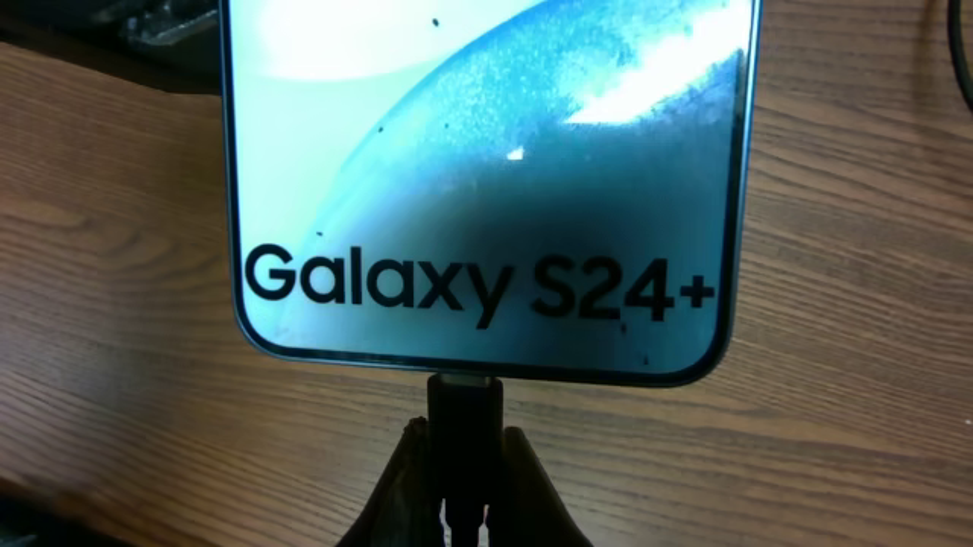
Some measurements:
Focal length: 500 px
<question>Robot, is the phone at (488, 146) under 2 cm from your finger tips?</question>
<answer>no</answer>
